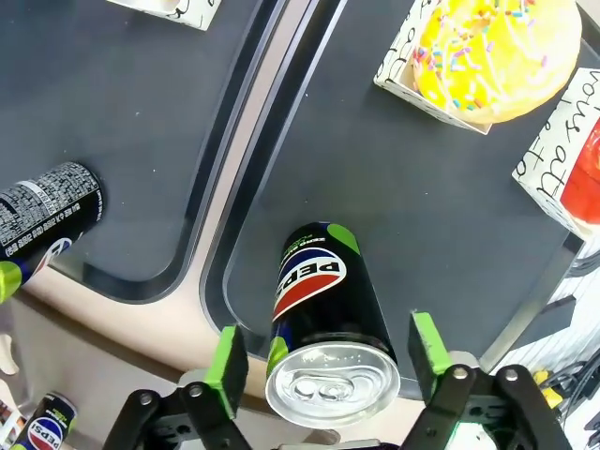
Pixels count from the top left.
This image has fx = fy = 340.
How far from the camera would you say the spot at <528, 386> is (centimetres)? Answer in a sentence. Measured from the camera, the spot at <528, 386> is 8.2 cm away.
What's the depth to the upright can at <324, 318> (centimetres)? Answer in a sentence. Relative to the camera, the upright can at <324, 318> sits at a depth of 13.7 cm.
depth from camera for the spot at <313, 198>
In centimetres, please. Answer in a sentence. The distance between the lens and the spot at <313, 198> is 21.1 cm.
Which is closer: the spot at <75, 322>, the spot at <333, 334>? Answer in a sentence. The nearer to the camera, of the spot at <75, 322> and the spot at <333, 334>, is the spot at <333, 334>.
